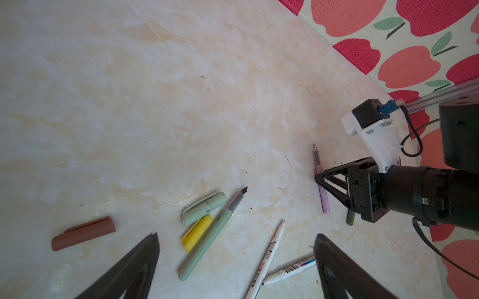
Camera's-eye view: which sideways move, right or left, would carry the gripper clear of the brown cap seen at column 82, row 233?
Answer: right
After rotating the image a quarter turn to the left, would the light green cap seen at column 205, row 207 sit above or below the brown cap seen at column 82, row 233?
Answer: above
